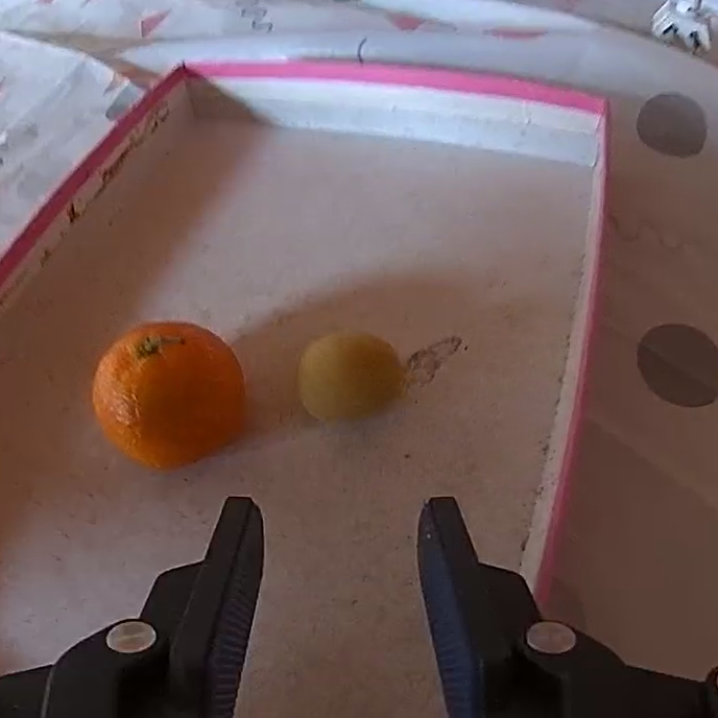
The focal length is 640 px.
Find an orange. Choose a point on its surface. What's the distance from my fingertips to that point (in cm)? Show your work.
Where the fingertips would meet: at (344, 519), depth ≈ 12.9 cm
Orange: at (170, 386), depth ≈ 14.7 cm
Forward = object depth − fingertip depth = 14.7 − 12.9 = 1.8 cm
Right of the fingertips ≈ -4.1 cm
Down from the fingertips ≈ -2.6 cm
Straight-line distance = √(forward² + right² + down²) = √(1.8² + (-4.1)² + (-2.6)²) = 5.2 cm
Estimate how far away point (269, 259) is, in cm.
20.9
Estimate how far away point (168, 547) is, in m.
0.15
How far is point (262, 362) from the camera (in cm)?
18.5
